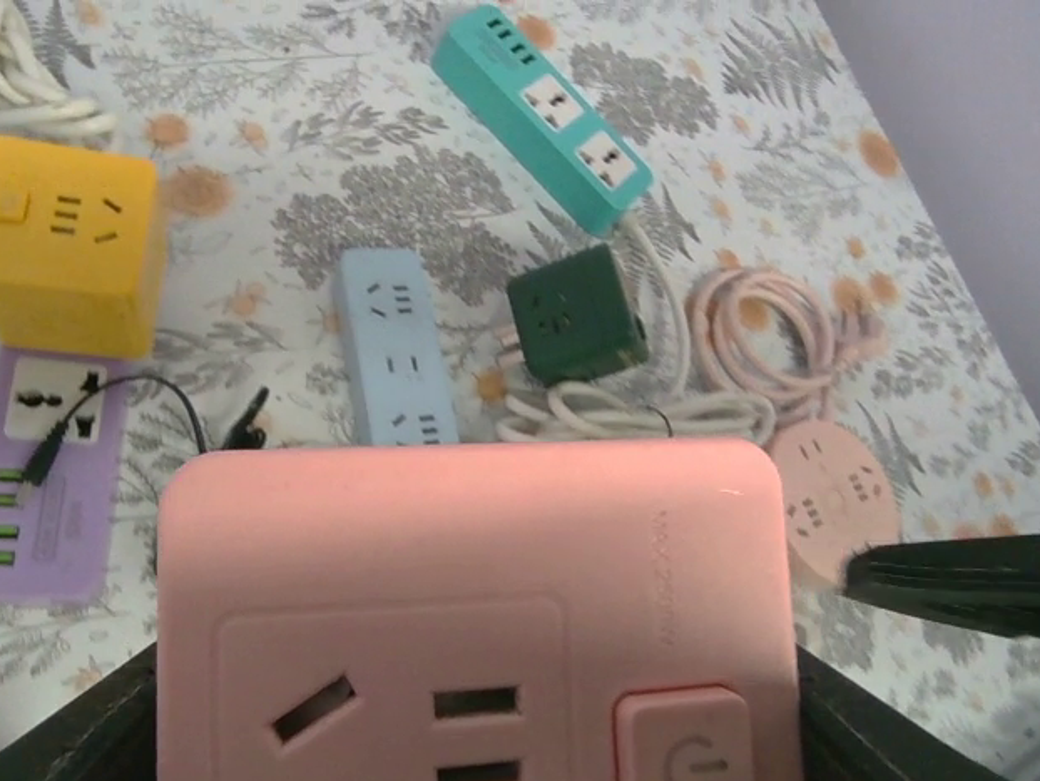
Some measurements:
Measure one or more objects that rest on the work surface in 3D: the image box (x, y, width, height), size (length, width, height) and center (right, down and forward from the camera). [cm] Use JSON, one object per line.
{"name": "teal power strip", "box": [431, 5, 223, 232], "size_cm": [15.7, 5.3, 3.1], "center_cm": [1.2, -16.8, 46.7]}

